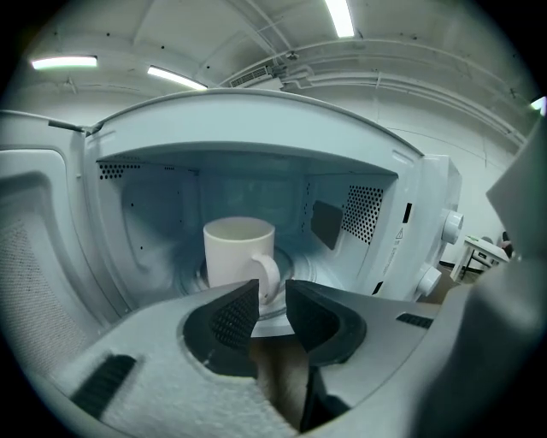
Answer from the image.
what is distance of the white cup at x=235, y=252 to the camera
Answer in cm. No need to be exact. Number only. 12
Which one is deeper in the image, the point at x=330, y=208 or the point at x=380, y=159? point at x=330, y=208
Length of the straight line joining the white cup at x=235, y=252 and the point at x=388, y=160 in cm? No need to be exact. Number only. 17
Going by depth from the camera, is the point at x=245, y=261 the nearer one relative to the point at x=159, y=269? Answer yes or no. Yes.
Who's closer to the camera, the point at x=294, y=142 or the point at x=389, y=206? point at x=294, y=142
the depth at the point at x=388, y=160 in cm? No need to be exact. Number only. 8
